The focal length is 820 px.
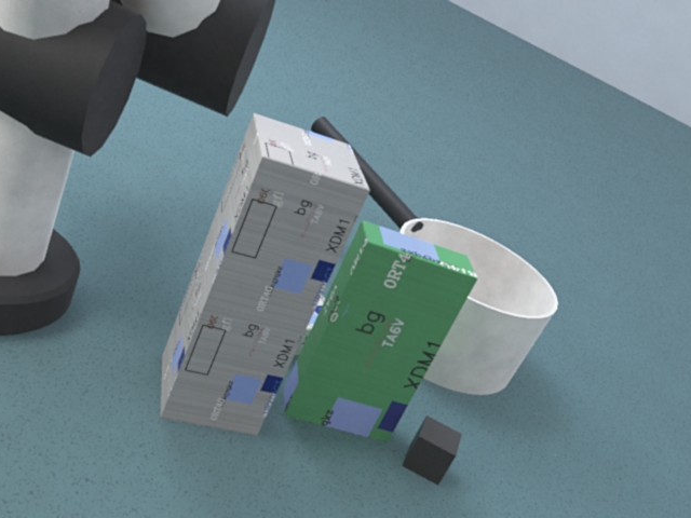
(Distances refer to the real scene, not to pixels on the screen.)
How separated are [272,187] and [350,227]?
0.192 feet

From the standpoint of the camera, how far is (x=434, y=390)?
758 mm

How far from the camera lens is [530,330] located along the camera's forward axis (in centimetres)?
75.7

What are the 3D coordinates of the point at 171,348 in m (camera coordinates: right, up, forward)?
(-0.130, -0.066, 0.614)

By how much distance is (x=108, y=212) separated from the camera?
2.628 feet

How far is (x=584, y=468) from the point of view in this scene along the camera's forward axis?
744mm

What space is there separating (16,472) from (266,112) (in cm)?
83.2

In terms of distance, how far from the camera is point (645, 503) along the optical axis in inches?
28.91

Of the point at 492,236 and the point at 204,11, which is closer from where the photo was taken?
the point at 204,11

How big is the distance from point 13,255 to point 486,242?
48.5cm

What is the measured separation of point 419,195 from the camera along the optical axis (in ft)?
3.940

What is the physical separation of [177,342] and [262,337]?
0.074 meters

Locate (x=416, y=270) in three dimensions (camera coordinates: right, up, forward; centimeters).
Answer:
(5.1, -0.8, 58.4)

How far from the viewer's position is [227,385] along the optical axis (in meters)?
0.576

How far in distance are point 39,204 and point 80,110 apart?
97mm

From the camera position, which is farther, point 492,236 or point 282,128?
point 492,236

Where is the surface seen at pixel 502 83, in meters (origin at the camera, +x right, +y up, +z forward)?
(0.439, 0.490, 2.278)

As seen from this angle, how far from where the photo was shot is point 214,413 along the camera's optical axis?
1.927 ft

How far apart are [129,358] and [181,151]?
426 mm

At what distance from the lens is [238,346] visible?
561 mm
